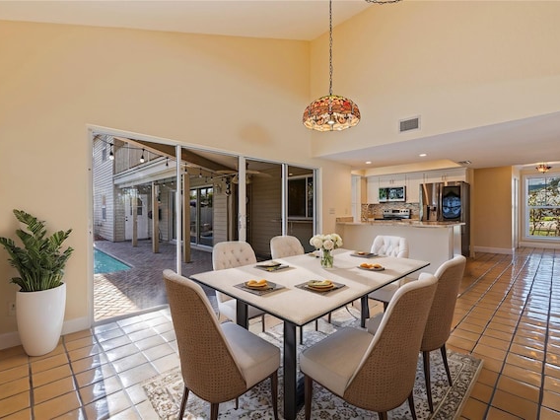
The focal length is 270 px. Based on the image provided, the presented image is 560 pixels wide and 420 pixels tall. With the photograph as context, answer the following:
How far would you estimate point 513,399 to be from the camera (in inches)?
68.7

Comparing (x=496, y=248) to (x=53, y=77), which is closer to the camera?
(x=53, y=77)

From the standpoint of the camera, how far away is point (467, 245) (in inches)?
257

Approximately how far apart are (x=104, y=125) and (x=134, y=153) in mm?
1032

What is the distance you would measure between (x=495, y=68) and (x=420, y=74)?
2.94ft

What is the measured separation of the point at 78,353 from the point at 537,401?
3561 mm

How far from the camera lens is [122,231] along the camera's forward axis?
432cm

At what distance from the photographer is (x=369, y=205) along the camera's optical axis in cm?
804

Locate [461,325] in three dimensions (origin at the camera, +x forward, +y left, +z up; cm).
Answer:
(283, -196, -125)

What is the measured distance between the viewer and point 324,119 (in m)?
2.41

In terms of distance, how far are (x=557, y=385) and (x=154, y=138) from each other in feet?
14.4

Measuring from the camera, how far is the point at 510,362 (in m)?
2.16

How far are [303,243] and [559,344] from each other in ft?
13.2

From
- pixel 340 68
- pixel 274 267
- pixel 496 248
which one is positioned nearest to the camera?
pixel 274 267

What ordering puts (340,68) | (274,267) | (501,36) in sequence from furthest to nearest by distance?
(340,68), (501,36), (274,267)

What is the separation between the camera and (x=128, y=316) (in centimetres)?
321

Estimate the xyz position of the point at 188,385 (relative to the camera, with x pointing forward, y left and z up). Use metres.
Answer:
(1.46, 0.49, -0.94)

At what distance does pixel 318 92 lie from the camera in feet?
17.0

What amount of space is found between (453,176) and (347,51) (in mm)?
4029

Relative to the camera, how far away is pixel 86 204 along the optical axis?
2956 mm

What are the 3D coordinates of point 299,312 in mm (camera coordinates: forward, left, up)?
(1430, -105, -542)

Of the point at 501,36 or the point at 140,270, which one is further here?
the point at 140,270

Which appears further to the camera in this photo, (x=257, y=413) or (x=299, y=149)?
(x=299, y=149)
